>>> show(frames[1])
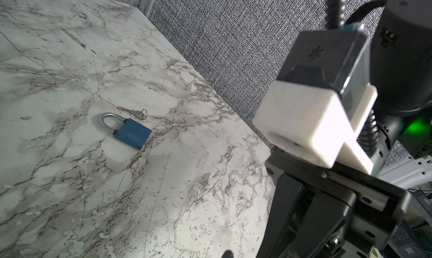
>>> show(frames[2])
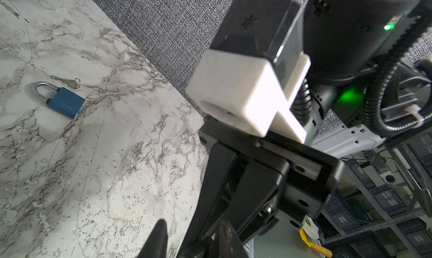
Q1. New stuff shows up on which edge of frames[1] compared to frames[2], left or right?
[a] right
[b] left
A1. b

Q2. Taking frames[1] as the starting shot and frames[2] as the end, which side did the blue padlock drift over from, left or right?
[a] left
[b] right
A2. b

